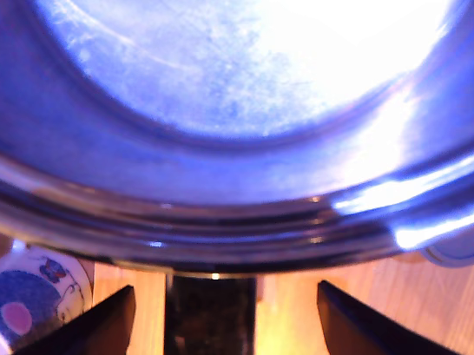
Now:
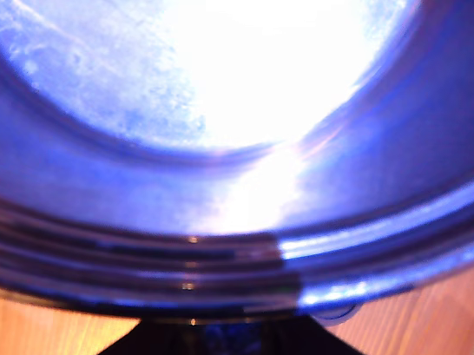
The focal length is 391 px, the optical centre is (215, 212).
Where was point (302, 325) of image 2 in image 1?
on the gripper
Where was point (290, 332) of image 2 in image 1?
on the gripper
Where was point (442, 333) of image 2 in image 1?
out of view
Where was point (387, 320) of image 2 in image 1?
out of view
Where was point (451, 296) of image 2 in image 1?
out of view
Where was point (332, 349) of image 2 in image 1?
on the gripper
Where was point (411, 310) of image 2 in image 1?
out of view
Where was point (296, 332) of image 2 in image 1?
on the gripper
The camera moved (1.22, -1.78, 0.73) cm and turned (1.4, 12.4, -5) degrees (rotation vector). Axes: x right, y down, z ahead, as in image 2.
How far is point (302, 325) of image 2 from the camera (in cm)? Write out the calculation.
Same point in image 1: it moves with the camera, so can't triangulate
Depth by eye ~ 9.8 cm
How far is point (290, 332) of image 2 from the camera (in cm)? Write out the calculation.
Same point in image 1: it moves with the camera, so can't triangulate
Depth by eye ~ 9.5 cm
